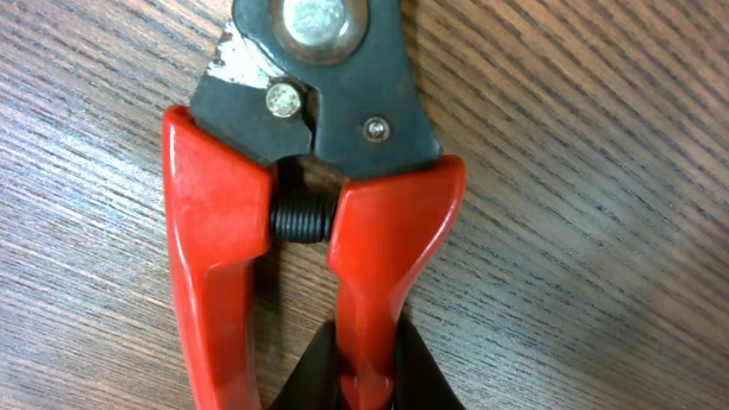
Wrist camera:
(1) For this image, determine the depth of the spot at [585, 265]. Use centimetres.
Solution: 9.0 cm.
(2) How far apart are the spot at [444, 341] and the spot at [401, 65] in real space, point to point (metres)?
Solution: 0.070 m.
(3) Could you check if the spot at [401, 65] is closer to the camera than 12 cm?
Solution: Yes.
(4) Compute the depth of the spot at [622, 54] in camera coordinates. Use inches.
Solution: 2.8 in.
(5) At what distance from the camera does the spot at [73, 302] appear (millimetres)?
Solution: 94 mm.
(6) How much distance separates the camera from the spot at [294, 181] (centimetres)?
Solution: 7.8 cm.
